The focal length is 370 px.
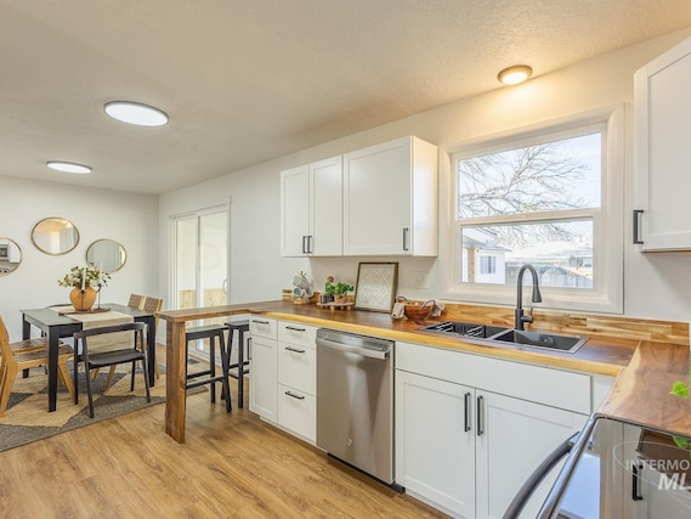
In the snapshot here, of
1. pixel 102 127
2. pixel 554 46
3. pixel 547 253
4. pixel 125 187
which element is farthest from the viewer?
pixel 125 187

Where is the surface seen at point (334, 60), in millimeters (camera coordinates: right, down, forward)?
(-57, -1085, 2015)

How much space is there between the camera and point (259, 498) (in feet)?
6.74

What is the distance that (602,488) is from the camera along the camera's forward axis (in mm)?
681

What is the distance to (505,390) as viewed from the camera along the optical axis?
5.37 feet

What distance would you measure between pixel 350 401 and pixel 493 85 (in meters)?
2.13

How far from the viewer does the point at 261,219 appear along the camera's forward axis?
4.09 metres

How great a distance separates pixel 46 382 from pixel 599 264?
520 centimetres

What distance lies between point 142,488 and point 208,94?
2.42 m

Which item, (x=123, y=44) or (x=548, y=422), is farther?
(x=123, y=44)

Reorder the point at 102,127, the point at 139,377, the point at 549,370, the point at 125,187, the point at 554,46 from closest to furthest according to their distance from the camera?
the point at 549,370, the point at 554,46, the point at 102,127, the point at 139,377, the point at 125,187

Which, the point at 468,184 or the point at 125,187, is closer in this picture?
the point at 468,184

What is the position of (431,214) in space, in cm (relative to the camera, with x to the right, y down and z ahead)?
(60, -31, 256)

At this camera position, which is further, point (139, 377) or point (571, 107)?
point (139, 377)

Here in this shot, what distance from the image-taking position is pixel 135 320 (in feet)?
12.6

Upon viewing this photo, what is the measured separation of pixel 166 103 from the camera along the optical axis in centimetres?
257

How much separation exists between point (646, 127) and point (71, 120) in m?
3.65

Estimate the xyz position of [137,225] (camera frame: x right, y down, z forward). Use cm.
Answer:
(-319, -52, 579)

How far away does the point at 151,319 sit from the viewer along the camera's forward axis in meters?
3.90

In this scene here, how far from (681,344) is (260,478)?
236 centimetres

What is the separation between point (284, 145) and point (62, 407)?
307 centimetres

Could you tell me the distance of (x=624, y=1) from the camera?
153 centimetres

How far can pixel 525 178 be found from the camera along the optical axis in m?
2.28
